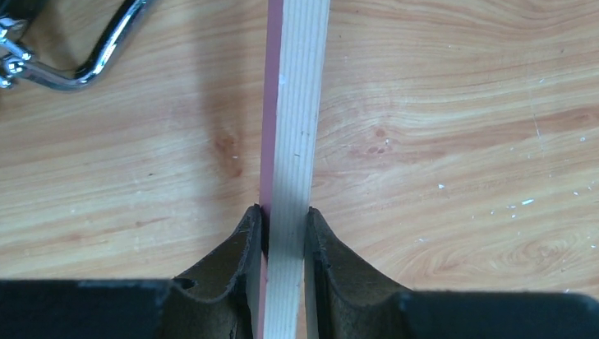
In this image, the depth of the spot at x=508, y=142 is roughly 24 centimetres.
The direct distance between the spot at x=402, y=215 and the gripped rail located at x=295, y=96 works out to 15 centimetres.
In camera coordinates, the gripped rail located at x=295, y=96 has a depth of 12 centimetres.
Measured from the camera, the spot at x=582, y=184 is 26 centimetres away.
